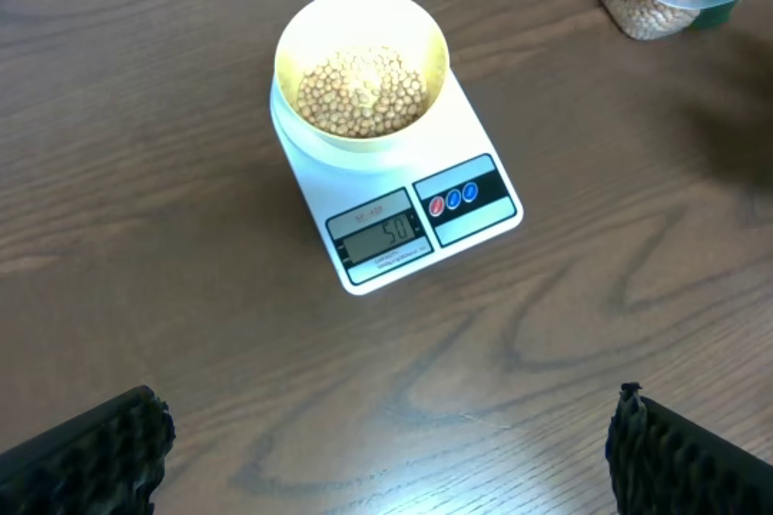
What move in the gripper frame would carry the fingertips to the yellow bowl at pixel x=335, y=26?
The TCP reaches the yellow bowl at pixel x=335, y=26 after a tool-frame translation of 1.7 inches left, 3.0 inches up and 12.4 inches forward.
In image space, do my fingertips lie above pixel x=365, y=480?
Yes.
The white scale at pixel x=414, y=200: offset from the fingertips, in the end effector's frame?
The gripper should go 0.6 inches right, 1.8 inches down and 10.6 inches forward.
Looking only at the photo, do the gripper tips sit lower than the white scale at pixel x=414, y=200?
Yes.
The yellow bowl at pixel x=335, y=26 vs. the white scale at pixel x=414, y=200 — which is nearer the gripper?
The white scale, it's closer.
